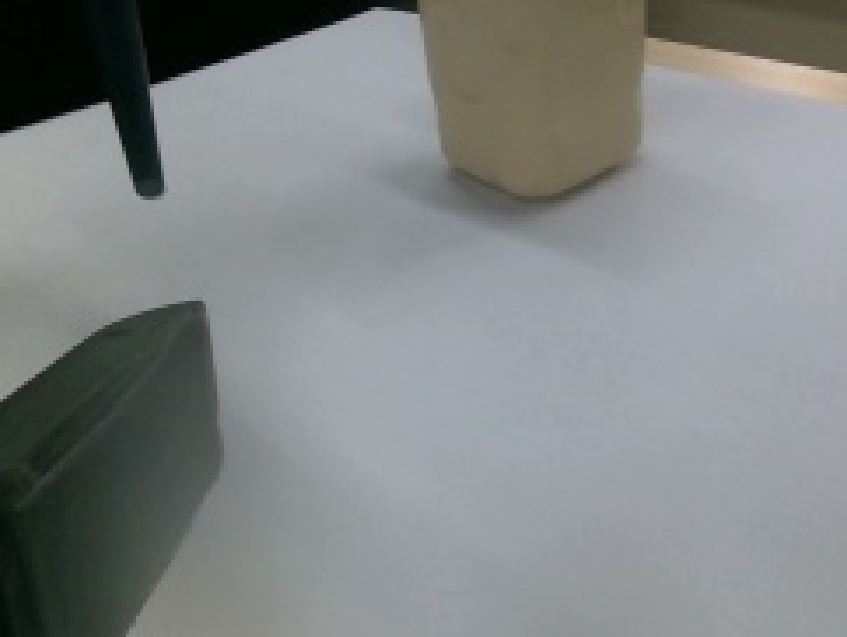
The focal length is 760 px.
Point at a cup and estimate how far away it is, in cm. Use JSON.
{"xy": [530, 19], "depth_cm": 29.6}
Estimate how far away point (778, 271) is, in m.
0.289
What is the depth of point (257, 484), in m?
0.226
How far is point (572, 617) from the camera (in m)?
0.183
